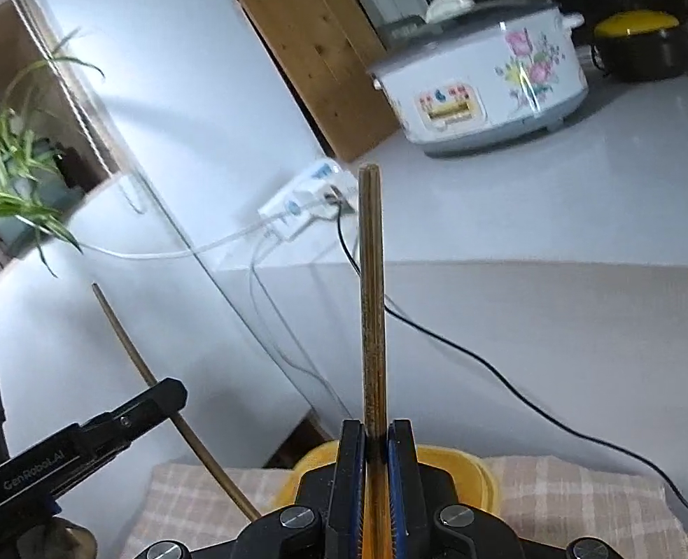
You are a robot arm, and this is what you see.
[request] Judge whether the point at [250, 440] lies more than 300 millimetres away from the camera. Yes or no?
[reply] Yes
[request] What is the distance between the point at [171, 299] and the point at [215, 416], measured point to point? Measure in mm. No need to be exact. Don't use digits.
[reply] One hundred ninety-nine millimetres
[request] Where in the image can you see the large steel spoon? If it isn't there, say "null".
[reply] null
